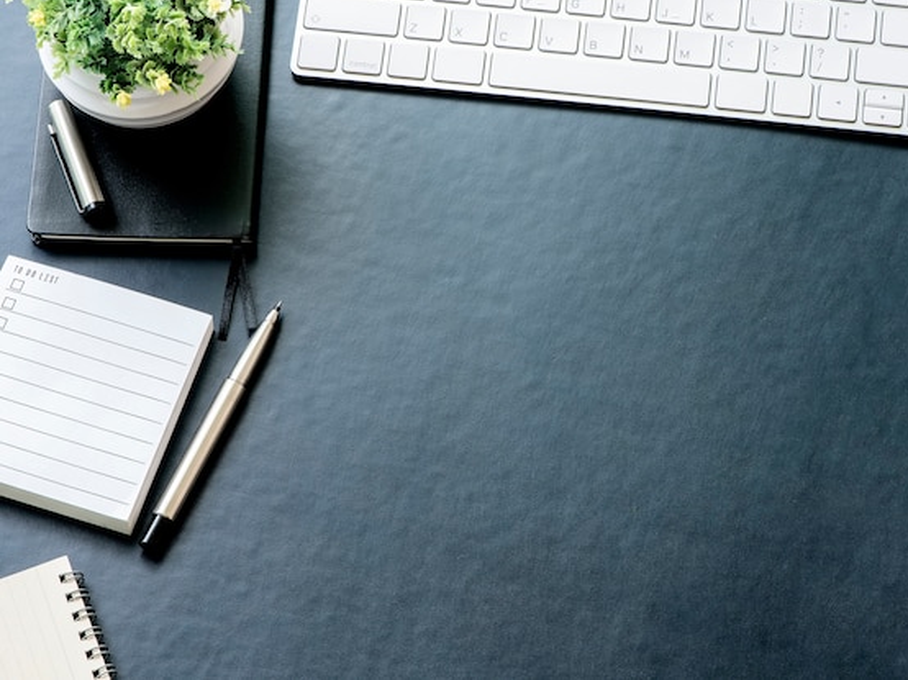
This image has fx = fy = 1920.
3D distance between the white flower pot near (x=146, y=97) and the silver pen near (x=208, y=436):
14.0cm
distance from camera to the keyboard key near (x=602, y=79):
81.6cm
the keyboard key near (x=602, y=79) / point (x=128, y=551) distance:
27.8cm
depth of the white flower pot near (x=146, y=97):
77.6cm
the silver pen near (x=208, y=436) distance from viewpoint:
78.5cm
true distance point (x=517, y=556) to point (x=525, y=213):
14.6cm
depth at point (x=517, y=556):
78.4cm
